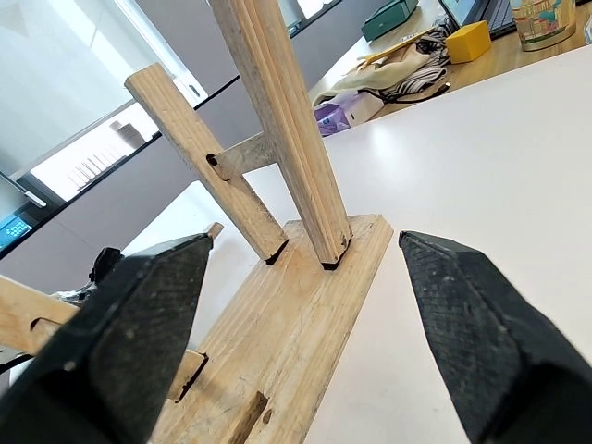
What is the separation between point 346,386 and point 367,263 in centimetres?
9.5

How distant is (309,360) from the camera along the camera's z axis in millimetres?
191

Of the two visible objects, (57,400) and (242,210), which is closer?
(57,400)

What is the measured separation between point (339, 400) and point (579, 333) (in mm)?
130

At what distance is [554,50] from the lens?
36.2 cm

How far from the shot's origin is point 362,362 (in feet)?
0.601

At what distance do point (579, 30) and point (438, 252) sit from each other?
528mm

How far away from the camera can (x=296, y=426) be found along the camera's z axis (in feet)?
0.546

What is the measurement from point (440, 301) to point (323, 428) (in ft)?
0.448

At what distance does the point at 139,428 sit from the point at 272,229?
241 millimetres

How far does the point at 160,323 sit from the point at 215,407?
17.2cm

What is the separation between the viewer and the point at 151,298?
6.6cm

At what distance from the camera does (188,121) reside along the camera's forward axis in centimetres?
25.1

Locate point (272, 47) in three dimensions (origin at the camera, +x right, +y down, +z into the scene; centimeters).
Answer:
(-1.6, -10.7, 16.0)

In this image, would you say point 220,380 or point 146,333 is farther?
point 220,380

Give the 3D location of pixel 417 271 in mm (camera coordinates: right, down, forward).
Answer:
(38, 12, 90)

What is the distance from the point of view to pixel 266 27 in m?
0.156

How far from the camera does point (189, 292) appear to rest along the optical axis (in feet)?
0.279

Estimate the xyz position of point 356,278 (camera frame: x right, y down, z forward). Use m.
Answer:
(0.045, 0.035, 0.224)

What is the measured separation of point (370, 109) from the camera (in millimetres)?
554

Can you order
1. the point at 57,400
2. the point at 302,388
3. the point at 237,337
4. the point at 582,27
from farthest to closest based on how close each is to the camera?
the point at 582,27 > the point at 237,337 > the point at 302,388 > the point at 57,400

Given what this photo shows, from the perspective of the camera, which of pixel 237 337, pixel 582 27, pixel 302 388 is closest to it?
pixel 302 388

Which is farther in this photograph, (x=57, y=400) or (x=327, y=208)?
(x=327, y=208)
